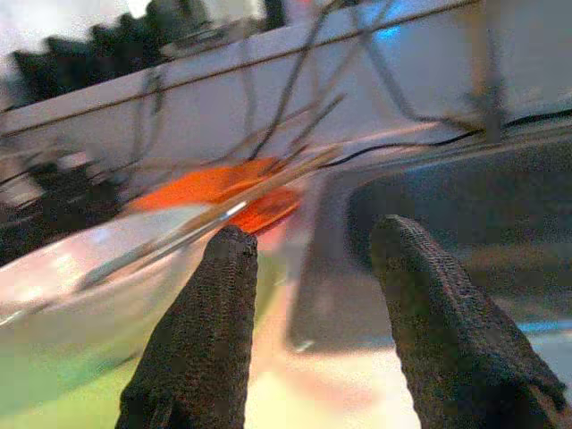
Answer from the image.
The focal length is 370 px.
From the camera's point of view, which is nearer: point <388, 14> or point <328, 239>? Answer: point <328, 239>
Give the depth of point <179, 75> relative to the camera. In m, please. Digits only. Answer: 0.595
I'd like to know which is nearer the camera: point <315, 258> or point <152, 105>. Answer: point <315, 258>
